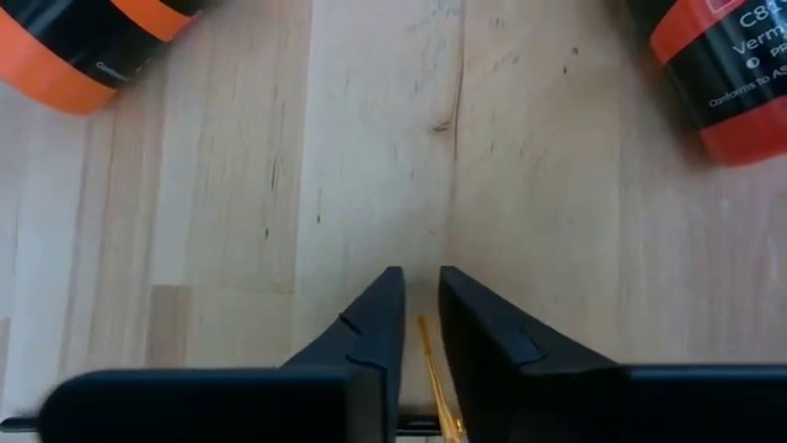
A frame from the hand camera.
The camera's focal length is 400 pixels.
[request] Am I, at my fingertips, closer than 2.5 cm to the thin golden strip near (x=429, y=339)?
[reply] Yes
